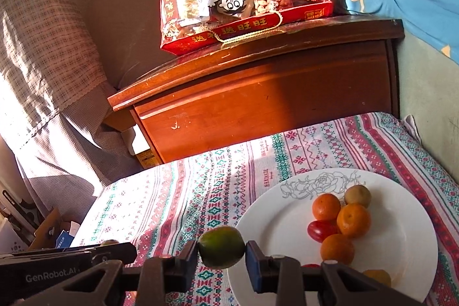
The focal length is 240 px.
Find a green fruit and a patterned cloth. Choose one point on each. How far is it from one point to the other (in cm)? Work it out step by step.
Green fruit: pixel (222, 245), depth ≈ 13.8 cm
Patterned cloth: pixel (158, 208), depth ≈ 35.7 cm
Gap across the image ≈ 9.3 cm
Depth gap = 35.7 − 13.8 = 21.9 cm
Distance = √(gap across the image² + depth gap²) = √(9.3² + 21.9²) = 23.8 cm
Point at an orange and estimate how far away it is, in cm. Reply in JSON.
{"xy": [354, 220], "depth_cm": 18.9}
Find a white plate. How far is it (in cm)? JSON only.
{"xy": [399, 243], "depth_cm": 17.1}
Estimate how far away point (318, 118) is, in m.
0.350
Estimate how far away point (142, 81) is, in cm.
33.7
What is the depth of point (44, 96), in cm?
44.1
